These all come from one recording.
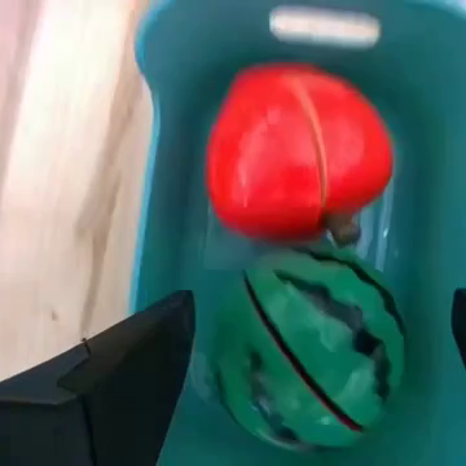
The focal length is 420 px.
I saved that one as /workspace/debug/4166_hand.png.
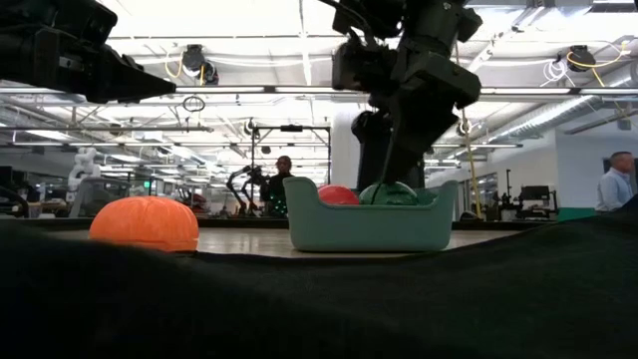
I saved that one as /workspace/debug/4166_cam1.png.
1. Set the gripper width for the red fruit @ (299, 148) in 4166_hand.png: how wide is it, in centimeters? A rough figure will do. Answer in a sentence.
The estimated width of the red fruit @ (299, 148) in 4166_hand.png is 6 centimeters.
